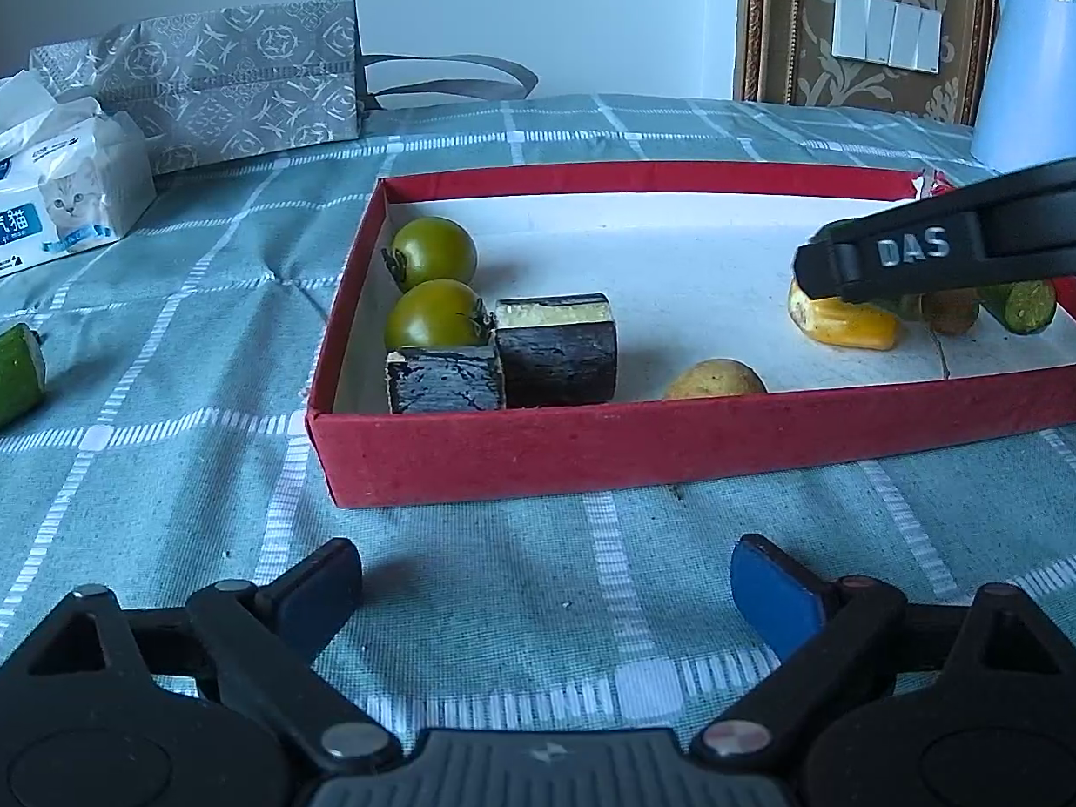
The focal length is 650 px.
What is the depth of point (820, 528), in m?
0.170
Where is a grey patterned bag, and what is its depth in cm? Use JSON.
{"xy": [223, 84], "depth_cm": 42.3}
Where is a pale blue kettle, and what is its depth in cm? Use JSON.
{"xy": [1055, 61], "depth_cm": 41.5}
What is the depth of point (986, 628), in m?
0.073
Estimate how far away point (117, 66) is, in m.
0.378
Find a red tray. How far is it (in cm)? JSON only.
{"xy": [378, 458], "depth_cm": 16.3}
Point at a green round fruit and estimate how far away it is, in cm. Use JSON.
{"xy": [426, 250], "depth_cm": 24.6}
